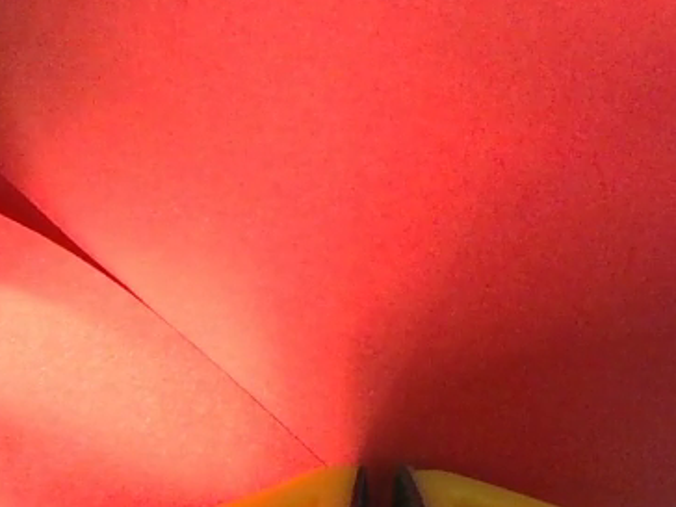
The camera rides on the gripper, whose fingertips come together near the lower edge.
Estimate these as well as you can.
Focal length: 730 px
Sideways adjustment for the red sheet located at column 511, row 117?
Right: 13 millimeters
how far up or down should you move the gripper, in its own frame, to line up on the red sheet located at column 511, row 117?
Up: 49 millimeters
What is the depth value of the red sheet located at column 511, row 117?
About 78 millimeters
